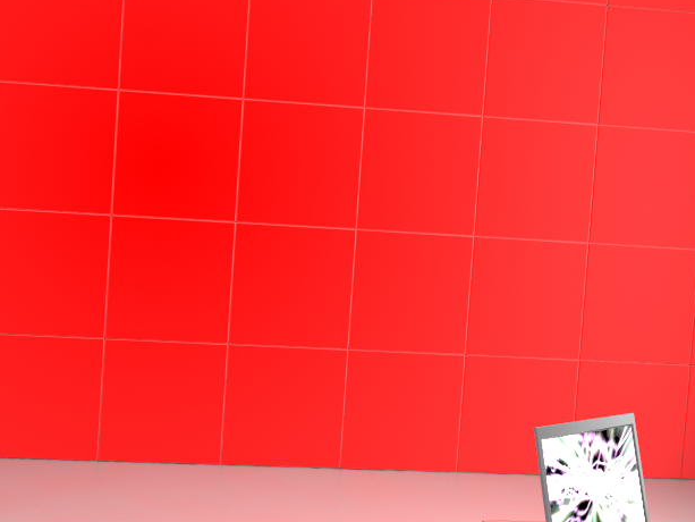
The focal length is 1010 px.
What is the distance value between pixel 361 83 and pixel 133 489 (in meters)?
1.83

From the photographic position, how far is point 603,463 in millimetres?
2225

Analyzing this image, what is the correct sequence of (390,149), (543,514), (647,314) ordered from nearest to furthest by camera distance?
(543,514), (390,149), (647,314)

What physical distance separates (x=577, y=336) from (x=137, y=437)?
189 cm

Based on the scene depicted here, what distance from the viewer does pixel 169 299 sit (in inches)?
159

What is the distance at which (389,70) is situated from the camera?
13.5 feet

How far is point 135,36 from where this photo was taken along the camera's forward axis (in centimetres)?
392

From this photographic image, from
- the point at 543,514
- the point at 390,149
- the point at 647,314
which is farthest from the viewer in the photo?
the point at 647,314

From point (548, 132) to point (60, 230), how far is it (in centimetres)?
205

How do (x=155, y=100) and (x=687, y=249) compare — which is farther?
(x=687, y=249)

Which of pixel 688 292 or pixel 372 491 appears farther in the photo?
pixel 688 292

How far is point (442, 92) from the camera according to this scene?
164 inches

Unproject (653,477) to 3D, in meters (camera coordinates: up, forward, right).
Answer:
(-0.93, 4.50, 1.32)

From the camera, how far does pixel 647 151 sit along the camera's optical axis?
4.36m

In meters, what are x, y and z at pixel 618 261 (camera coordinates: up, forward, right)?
(0.00, 4.38, 1.15)

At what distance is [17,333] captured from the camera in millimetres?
3936

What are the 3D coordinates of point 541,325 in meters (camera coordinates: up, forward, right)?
(-0.27, 4.34, 0.82)

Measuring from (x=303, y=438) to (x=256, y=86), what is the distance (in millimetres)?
1458

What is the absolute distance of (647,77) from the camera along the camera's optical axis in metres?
4.33

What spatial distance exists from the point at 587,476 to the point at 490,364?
213cm

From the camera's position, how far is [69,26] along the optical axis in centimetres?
386

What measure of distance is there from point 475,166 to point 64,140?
1.69m

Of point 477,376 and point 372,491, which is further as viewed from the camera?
point 477,376
